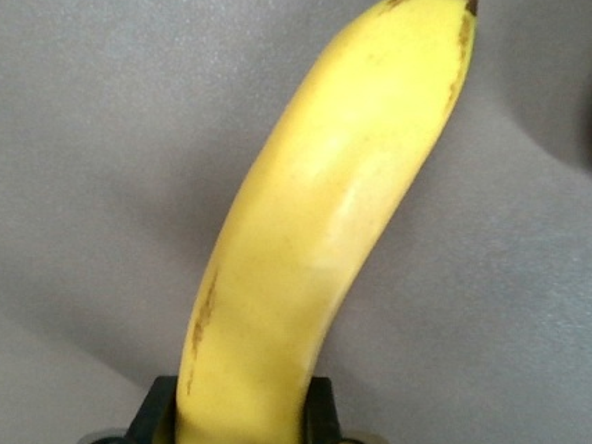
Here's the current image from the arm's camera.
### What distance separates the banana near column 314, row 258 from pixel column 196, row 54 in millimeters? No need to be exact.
72

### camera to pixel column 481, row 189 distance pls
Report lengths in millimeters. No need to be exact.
161

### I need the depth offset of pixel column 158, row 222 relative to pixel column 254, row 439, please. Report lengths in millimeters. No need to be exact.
29

